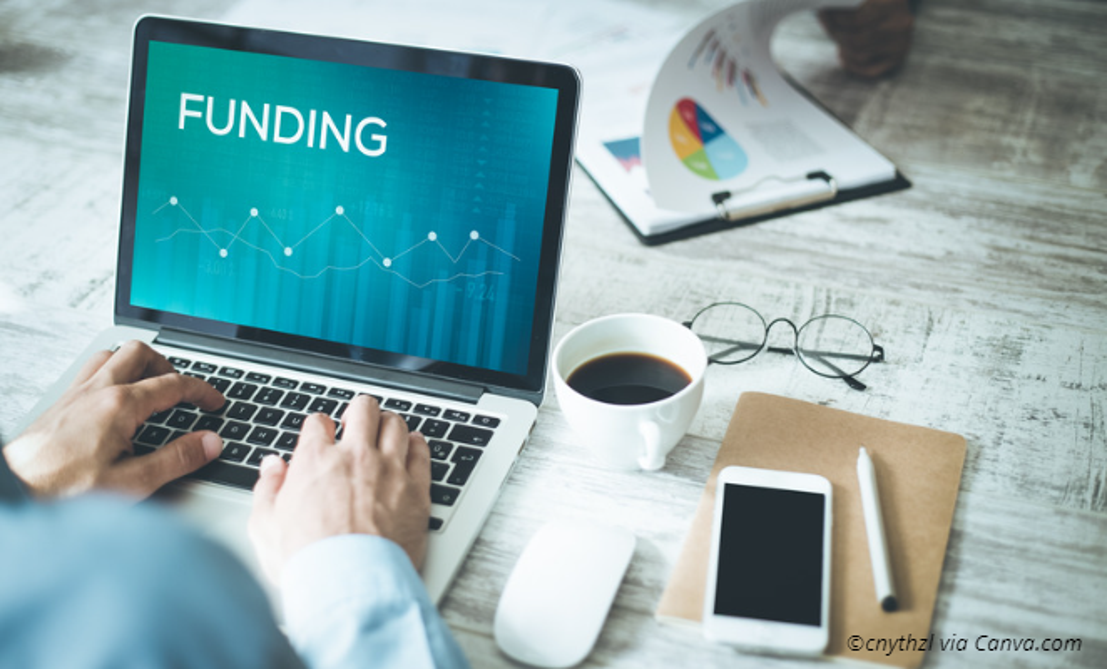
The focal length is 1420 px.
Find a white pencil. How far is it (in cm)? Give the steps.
Pixel: (877, 534)
Endpoints: (862, 447), (888, 611)
Size in pixels = √((888 − 862)² + (611 − 447)²) = 166 px
Real size ≈ 10.1 cm
Depth = focal length × real size ÷ size in pixels = 1420 × 10.1 ÷ 166 = 86.4 cm
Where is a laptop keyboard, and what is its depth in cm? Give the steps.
Pixel: (288, 410)
Endpoints: (154, 413), (482, 447)
Size in pixels = √((482 − 154)² + (447 − 413)²) = 330 px
Real size ≈ 22.1 cm
Depth = focal length × real size ÷ size in pixels = 1420 × 22.1 ÷ 330 = 95.1 cm
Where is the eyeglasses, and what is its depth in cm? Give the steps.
Pixel: (808, 347)
Endpoints: (684, 325), (883, 355)
Size in pixels = √((883 − 684)² + (355 − 325)²) = 201 px
Real size ≈ 14.9 cm
Depth = focal length × real size ÷ size in pixels = 1420 × 14.9 ÷ 201 = 105.3 cm
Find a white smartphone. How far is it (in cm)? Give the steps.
Pixel: (770, 562)
Endpoints: (770, 653), (771, 470)
Size in pixels = √((771 − 770)² + (653 − 470)²) = 183 px
Real size ≈ 10.9 cm
Depth = focal length × real size ÷ size in pixels = 1420 × 10.9 ÷ 183 = 84.6 cm
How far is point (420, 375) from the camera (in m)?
0.996
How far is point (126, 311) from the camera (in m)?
1.051
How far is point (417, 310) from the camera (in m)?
0.994
